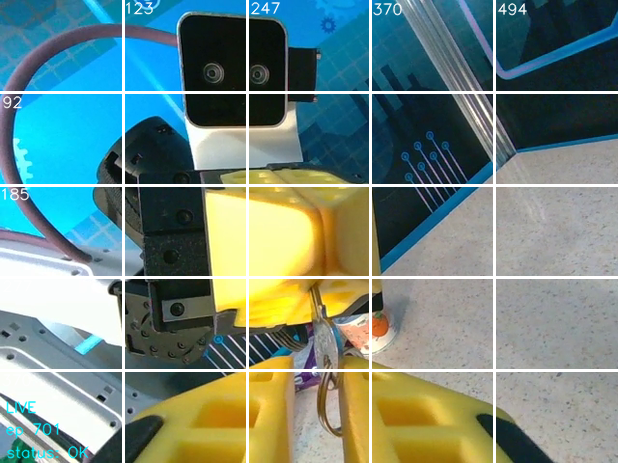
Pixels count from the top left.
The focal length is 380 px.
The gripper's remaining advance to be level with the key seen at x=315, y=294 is 0.011 m.
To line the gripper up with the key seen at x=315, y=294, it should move 0.000 m to the right and 0.016 m up.
